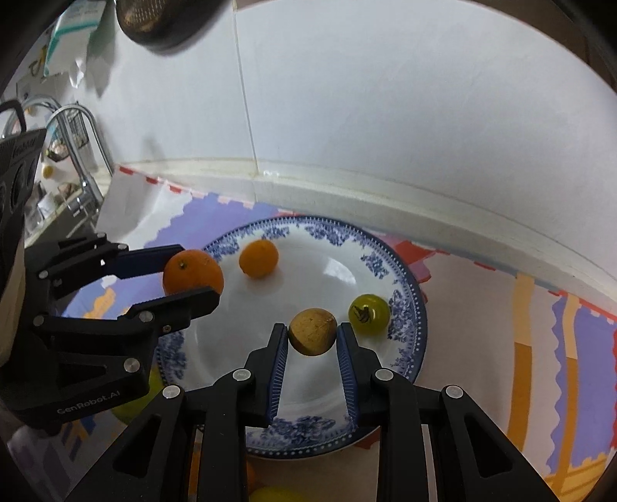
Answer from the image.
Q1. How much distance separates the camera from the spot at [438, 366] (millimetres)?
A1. About 146 millimetres.

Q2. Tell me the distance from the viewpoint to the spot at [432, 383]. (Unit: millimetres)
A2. About 138 millimetres.

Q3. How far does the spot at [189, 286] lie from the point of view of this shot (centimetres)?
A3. About 12.9 centimetres.

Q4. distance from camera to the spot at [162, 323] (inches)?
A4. About 3.9 inches.

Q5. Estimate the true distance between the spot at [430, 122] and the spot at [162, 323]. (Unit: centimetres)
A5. About 22.6 centimetres.

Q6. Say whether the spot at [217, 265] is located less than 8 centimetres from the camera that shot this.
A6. No.

